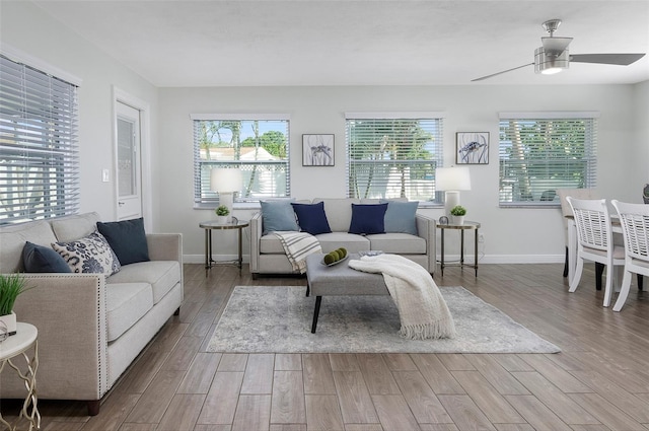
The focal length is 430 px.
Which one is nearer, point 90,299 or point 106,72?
point 90,299

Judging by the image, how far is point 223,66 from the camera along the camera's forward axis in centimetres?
481

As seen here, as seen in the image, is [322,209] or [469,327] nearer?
[469,327]

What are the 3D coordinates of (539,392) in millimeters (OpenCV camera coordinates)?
(1128, 929, 2266)

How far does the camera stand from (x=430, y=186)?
604 cm

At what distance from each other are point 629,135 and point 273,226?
16.5 ft

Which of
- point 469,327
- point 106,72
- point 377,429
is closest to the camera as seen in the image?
point 377,429

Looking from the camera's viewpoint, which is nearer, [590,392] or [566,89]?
[590,392]

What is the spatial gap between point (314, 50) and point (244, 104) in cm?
190

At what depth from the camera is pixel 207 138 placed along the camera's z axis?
596 centimetres

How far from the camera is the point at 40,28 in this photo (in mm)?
3207

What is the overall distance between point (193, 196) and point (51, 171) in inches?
101

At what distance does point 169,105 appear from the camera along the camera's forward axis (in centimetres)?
585

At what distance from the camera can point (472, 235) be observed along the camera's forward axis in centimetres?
594

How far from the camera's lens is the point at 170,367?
2.60 m

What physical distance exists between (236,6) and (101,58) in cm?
179

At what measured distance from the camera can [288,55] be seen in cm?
441

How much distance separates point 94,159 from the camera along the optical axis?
4020 millimetres

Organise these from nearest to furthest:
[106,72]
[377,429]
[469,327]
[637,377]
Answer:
1. [377,429]
2. [637,377]
3. [469,327]
4. [106,72]

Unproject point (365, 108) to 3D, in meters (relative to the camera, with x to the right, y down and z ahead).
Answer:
(0.56, -1.46, 5.87)

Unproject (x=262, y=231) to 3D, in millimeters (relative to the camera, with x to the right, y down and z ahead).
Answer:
(-743, 193, 5160)

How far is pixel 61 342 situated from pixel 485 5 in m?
3.44

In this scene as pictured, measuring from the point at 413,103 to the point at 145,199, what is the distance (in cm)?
371
